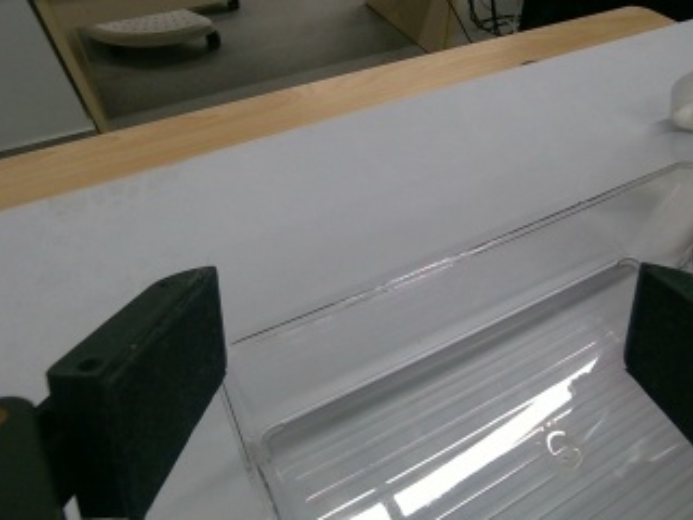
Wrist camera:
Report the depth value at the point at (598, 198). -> Estimated at 0.33 metres.
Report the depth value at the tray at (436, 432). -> Estimated at 0.22 metres.
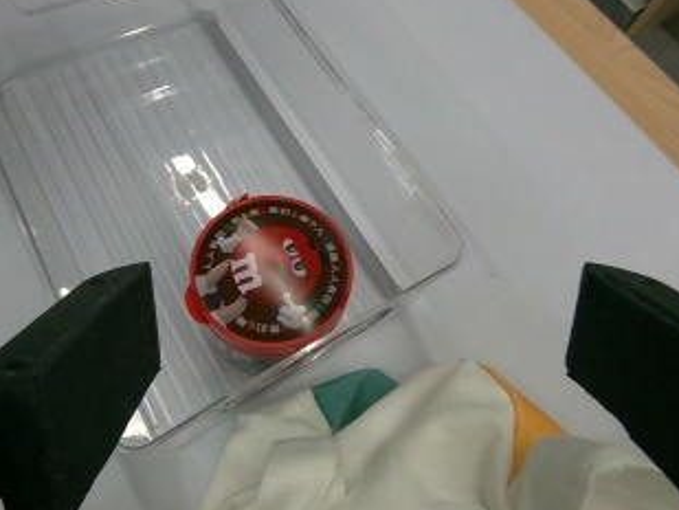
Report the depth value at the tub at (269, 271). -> Estimated at 0.18 metres.
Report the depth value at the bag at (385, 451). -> Estimated at 0.20 metres.
